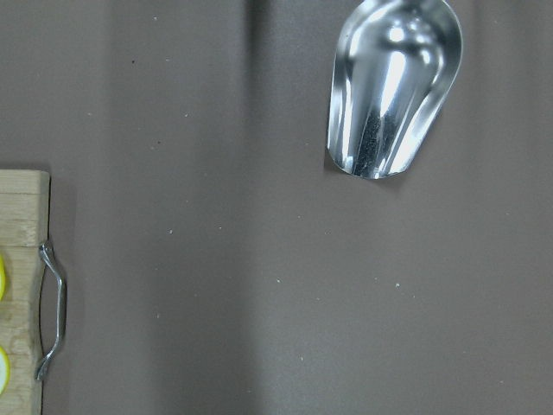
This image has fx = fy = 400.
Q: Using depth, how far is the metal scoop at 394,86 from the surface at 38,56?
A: Around 315 mm.
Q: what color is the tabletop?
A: It's a brownish grey.
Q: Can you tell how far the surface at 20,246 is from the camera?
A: Roughly 336 mm from the viewpoint.
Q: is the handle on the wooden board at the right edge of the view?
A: no, the board is at the left edge
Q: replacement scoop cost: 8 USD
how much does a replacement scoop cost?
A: 8 USD
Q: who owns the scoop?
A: can't tell from the photo
